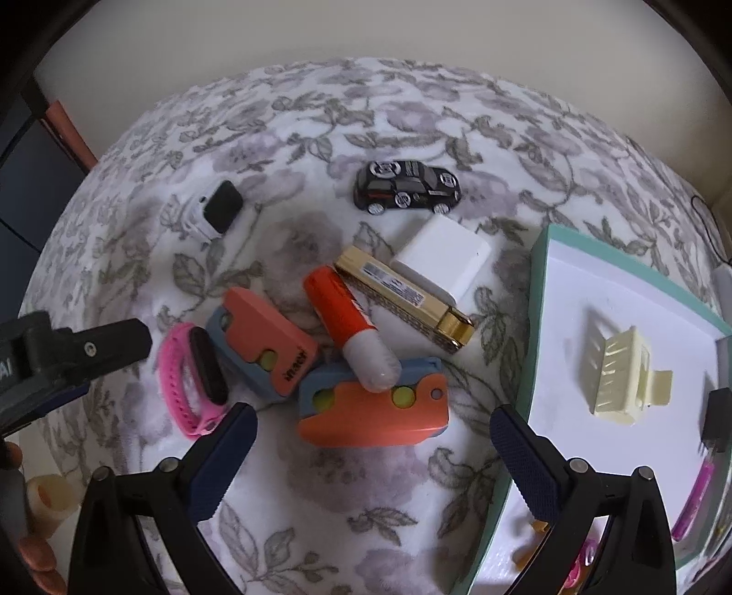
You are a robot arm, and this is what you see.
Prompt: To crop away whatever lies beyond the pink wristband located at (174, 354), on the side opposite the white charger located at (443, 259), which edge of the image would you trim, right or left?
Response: left

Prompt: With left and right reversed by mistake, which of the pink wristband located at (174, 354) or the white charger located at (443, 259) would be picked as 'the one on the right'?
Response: the pink wristband

